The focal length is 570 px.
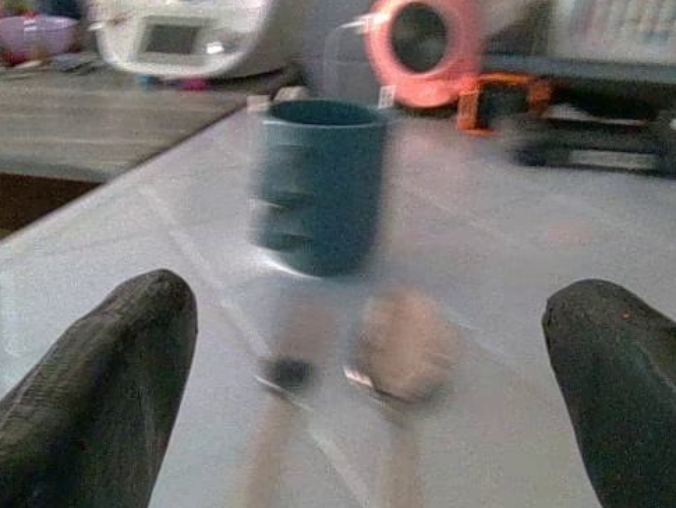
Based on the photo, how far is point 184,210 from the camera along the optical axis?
42.2cm

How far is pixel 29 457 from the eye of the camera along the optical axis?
55 mm

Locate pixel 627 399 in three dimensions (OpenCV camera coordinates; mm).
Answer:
(39, 20, 76)

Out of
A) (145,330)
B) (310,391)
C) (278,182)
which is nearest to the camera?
(145,330)

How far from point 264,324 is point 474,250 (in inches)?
6.64

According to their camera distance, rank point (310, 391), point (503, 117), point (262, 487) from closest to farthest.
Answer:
point (262, 487), point (310, 391), point (503, 117)

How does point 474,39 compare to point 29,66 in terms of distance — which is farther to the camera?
point 29,66

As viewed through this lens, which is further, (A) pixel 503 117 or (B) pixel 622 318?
(A) pixel 503 117

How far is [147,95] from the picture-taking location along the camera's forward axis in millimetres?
799

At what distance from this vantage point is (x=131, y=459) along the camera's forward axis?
0.072 m

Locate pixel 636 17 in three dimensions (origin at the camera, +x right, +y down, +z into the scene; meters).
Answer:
(0.365, -0.290, 0.701)

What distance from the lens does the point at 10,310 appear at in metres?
0.280

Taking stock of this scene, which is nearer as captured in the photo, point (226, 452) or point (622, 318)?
point (622, 318)

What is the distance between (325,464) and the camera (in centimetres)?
20.5

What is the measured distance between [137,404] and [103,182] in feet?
1.651

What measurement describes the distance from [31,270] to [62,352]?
290 millimetres

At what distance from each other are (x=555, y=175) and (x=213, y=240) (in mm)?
355

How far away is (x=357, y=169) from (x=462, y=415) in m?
0.137

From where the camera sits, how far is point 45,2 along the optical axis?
3.634 ft

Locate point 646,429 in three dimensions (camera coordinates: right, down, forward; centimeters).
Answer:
(3.9, 2.2, 7.2)

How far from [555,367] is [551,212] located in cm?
38.6

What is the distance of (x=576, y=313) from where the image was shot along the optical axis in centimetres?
9.2

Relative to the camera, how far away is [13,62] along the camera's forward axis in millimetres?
983
